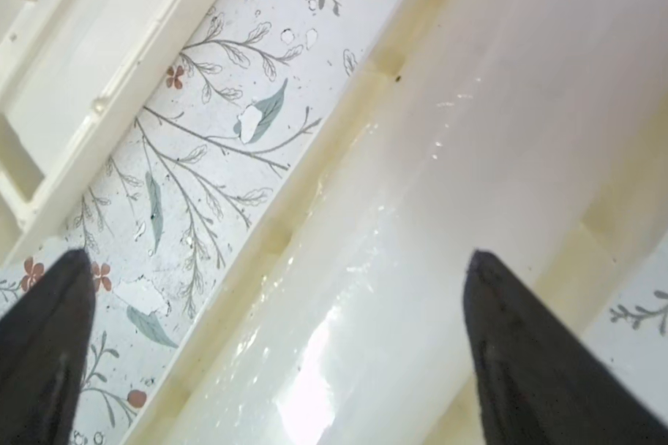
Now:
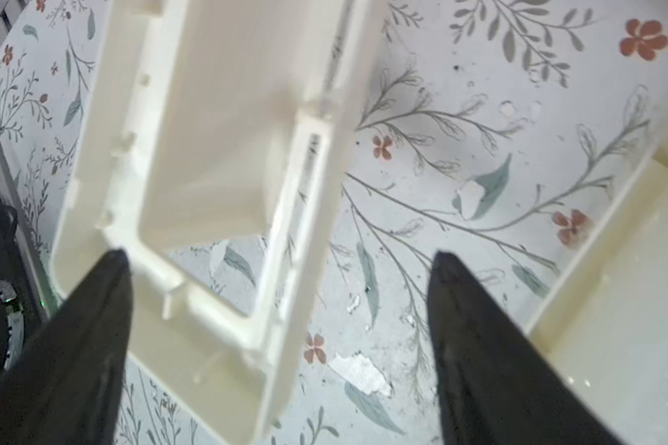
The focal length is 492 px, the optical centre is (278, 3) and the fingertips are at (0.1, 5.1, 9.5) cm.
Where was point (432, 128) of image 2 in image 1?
[221, 56]
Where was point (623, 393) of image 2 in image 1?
[316, 285]
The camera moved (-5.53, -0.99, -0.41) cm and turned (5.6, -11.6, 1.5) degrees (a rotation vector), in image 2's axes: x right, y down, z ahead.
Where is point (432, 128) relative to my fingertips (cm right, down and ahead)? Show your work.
Match in image 1: (221, 56)
Lens distortion: small
Without the rotation = (221, 56) rotated by (-5.6, 11.6, -1.5) degrees = (323, 105)
Shift in x = 323 − 432 = -109 px
Pixels from centre = 323 − 278 = 45 px
Depth = (focal length × move right − pixels from centre × move ahead) / shift = (492 × (-5.53) − 45 × (-0.41)) / (-109) = (-2720.76 − (-18.45)) / (-109) = -2702.31 / (-109) = 24.8 cm
Right of the camera ≈ 7.8 cm
Down from the camera ≈ 5.9 cm
Offset = (right, down, depth) − fingertips = (7.8, 5.9, 24.8) − (0.1, 5.1, 9.5) = (7.7, 0.8, 15.3) cm
If I closed now, would that point be between the fingertips? no
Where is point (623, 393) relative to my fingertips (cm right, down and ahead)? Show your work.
Match in image 1: (316, 285)
Lens distortion: small
Without the rotation = (316, 285) rotated by (-5.6, 11.6, -1.5) degrees = (434, 364)
Shift in x = 434 − 623 = -189 px
Pixels from centre = 434 − 278 = 156 px
Depth = (focal length × move right − pixels from centre × move ahead) / shift = (492 × (-5.53) − 156 × (-0.41)) / (-189) = (-2720.76 − (-63.96)) / (-189) = -2656.8 / (-189) = 14.1 cm
Right of the camera ≈ 9.9 cm
Down from the camera ≈ 10.5 cm
Offset = (right, down, depth) − fingertips = (9.9, 10.5, 14.1) − (0.1, 5.1, 9.5) = (9.8, 5.4, 4.6) cm
If I closed now, would that point be between the fingertips? no
